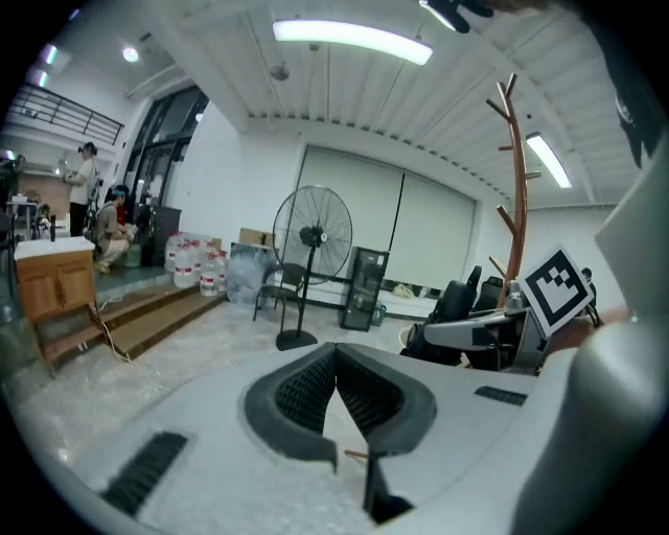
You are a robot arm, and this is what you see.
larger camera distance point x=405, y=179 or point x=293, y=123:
point x=405, y=179
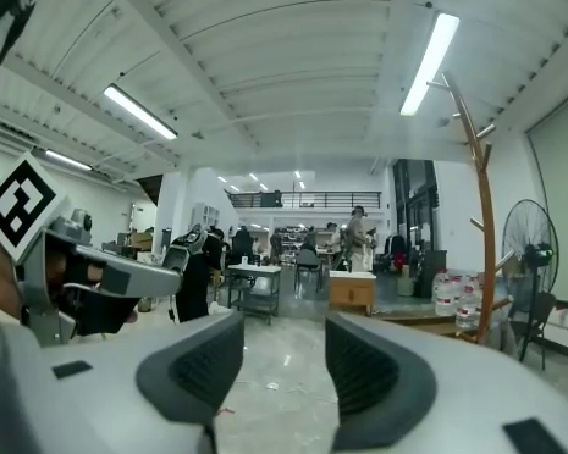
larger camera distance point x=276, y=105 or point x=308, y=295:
point x=308, y=295
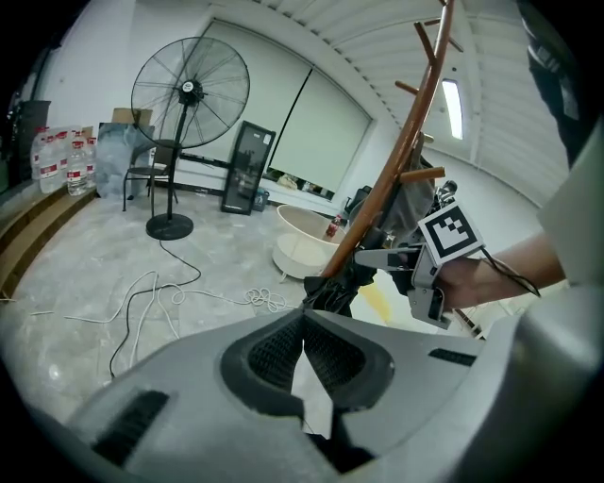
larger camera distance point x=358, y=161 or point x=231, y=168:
point x=358, y=161
